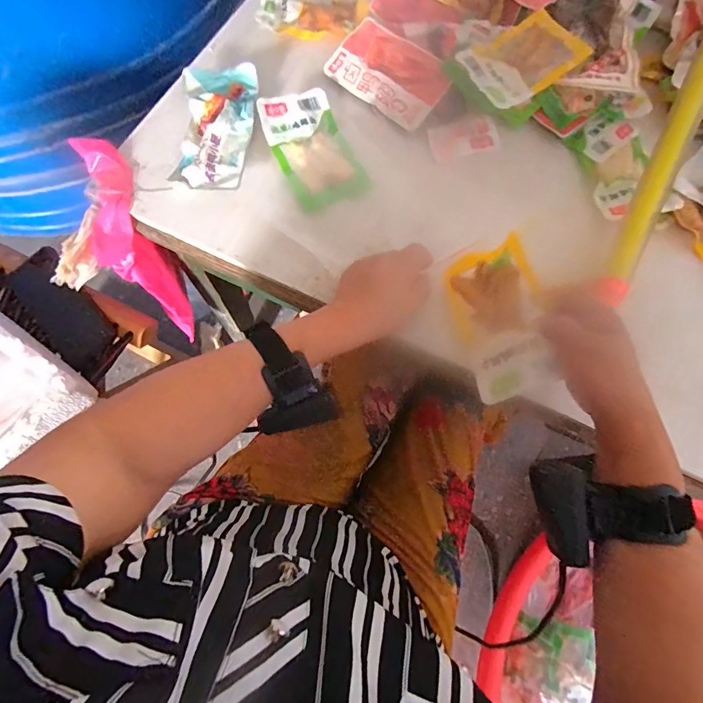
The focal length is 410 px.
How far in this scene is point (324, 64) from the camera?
492 mm

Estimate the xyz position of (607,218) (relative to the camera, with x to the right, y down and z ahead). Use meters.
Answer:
(0.266, -0.138, 0.424)

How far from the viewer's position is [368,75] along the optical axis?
46.9cm

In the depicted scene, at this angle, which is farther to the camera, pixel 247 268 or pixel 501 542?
pixel 501 542

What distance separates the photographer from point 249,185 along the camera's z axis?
43.0 cm

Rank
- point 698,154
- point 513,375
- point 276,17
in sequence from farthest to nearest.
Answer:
point 276,17 → point 698,154 → point 513,375

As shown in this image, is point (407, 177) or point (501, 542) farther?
point (501, 542)

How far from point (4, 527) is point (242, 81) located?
0.48 metres

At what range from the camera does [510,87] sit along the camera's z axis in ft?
1.42

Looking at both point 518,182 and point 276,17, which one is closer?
point 518,182

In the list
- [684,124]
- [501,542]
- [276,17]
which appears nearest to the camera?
[684,124]

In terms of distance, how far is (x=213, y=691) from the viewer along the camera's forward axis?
0.580ft

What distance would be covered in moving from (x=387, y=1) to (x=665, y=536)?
629 mm

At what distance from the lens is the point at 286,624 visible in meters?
0.21

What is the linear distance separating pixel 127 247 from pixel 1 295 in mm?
274

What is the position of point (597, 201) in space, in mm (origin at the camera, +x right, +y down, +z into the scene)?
(262, -160, 436)

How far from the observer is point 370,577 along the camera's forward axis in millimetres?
354

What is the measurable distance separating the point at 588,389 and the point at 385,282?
0.18 meters

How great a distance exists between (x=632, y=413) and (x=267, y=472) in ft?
1.08

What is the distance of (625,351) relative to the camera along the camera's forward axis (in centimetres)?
28.7

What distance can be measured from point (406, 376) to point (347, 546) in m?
0.20

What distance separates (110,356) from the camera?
0.54 meters

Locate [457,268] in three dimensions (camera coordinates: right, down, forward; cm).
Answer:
(10.1, -7.9, 38.9)
